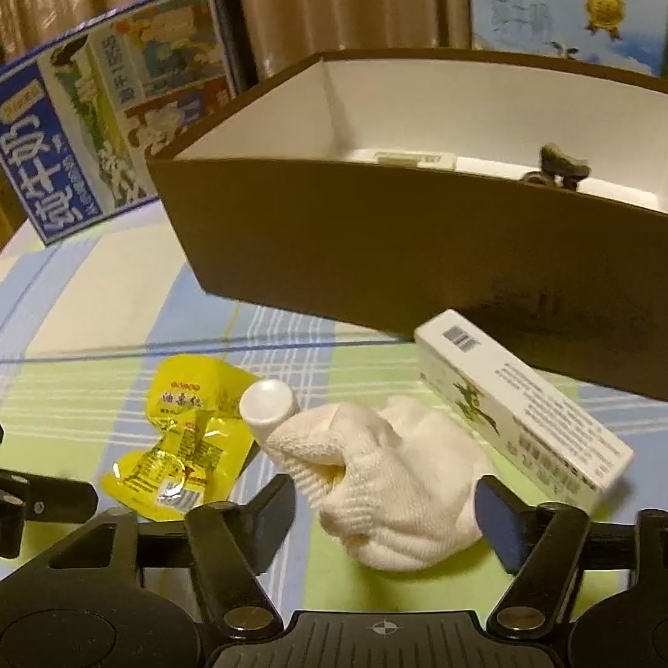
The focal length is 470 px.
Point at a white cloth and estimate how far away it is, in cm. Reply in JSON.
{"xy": [397, 484], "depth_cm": 17.1}
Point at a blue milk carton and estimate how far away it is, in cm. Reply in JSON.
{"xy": [100, 131], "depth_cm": 36.2}
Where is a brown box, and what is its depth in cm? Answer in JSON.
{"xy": [448, 253], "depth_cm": 22.2}
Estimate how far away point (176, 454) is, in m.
0.236
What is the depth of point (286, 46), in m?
1.196
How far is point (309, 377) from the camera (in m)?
0.280
